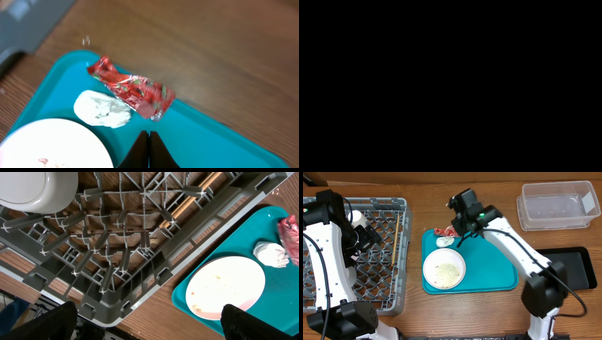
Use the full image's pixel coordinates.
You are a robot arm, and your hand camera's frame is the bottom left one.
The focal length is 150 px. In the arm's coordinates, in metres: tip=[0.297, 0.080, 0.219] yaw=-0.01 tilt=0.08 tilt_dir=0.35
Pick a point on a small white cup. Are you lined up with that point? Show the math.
Small white cup: pixel (40, 188)
Spot straight below the gripper: (142, 226)
Gap right in the image ~ -0.120 m
Gap up in the image ~ 0.069 m
Image right, in the arm's axes = (cos(yaw), sin(yaw)) = (cos(-0.01), sin(-0.01)) = (1.000, -0.010)
Image up, in the arm's axes = (-sin(yaw), cos(yaw)) = (0.010, 1.000)
Move = gap right * image right + gap up * image up = -0.120 * (1.000, -0.010) + 0.069 * (0.010, 1.000) = (-0.119, 0.070) m
New position = tip + move = (0.297, 0.080) + (-0.119, 0.070) = (0.178, 0.150) m
Distance to move = sqrt((-0.119)**2 + 0.070**2) = 0.138 m
Lined up (within 0.02 m)? 0.138 >= 0.02, so no
